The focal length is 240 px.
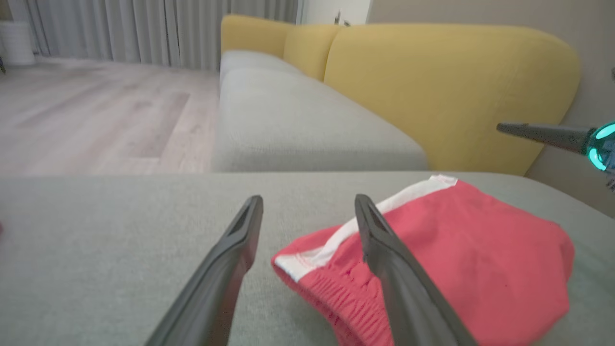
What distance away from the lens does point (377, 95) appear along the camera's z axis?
0.968 m

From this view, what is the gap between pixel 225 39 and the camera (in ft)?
8.103

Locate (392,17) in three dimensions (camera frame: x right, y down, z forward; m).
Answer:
(0.500, -1.001, 1.365)

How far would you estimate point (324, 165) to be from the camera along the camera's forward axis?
536 mm

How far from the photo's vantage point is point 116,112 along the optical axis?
1380 mm

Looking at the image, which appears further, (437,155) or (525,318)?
(437,155)

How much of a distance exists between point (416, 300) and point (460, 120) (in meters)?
0.717

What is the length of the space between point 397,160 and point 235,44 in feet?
8.464

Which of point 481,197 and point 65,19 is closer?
point 481,197

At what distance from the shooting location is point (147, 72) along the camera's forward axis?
2467 mm

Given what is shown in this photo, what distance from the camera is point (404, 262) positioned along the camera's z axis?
72 mm

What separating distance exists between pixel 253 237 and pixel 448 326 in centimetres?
6.2

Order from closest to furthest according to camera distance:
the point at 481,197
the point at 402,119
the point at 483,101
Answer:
the point at 481,197
the point at 483,101
the point at 402,119

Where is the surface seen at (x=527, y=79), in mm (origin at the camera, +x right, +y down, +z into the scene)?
(512, -247, 523)

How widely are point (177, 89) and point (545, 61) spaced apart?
236.9 centimetres

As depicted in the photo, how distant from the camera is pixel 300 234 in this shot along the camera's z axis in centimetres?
21.6

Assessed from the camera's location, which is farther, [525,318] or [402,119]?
[402,119]

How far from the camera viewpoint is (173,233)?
0.648 feet

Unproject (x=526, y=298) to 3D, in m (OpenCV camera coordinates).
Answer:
(0.155, 0.081, 0.159)

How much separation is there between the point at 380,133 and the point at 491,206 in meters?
0.399

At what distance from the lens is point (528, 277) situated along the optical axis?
0.176 meters

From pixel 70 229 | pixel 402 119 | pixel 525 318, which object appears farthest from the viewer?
pixel 402 119

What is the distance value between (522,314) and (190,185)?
31.9 cm
